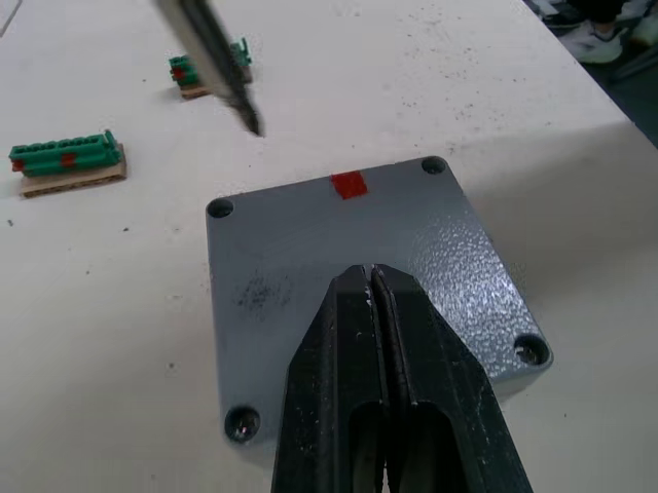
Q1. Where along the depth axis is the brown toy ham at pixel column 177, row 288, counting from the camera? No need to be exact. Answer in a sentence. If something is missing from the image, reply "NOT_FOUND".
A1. NOT_FOUND

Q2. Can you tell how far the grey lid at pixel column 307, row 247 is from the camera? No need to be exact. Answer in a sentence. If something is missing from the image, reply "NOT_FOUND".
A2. The depth of the grey lid at pixel column 307, row 247 is 4 inches.

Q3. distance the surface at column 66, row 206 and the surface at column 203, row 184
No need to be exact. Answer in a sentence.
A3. A straight line from the surface at column 66, row 206 to the surface at column 203, row 184 would be 3 inches long.

